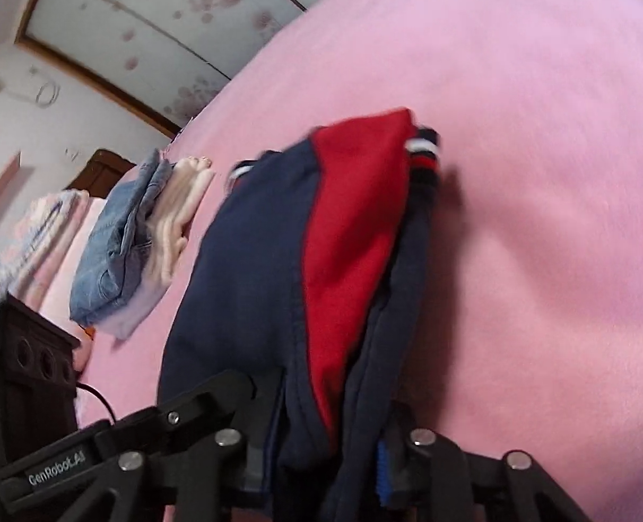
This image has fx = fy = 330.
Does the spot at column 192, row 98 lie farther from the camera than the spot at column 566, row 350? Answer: yes
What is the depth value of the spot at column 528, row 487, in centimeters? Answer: around 5.0 centimeters
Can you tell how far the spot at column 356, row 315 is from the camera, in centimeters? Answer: around 9.7 centimeters
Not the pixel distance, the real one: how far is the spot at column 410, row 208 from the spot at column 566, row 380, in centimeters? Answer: around 8.1 centimeters
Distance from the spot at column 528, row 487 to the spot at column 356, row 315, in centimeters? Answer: around 7.0 centimeters
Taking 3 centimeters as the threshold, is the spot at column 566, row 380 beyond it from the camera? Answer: yes
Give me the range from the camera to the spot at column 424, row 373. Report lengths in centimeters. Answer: around 11.3 centimeters
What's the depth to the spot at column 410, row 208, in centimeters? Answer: around 11.5 centimeters
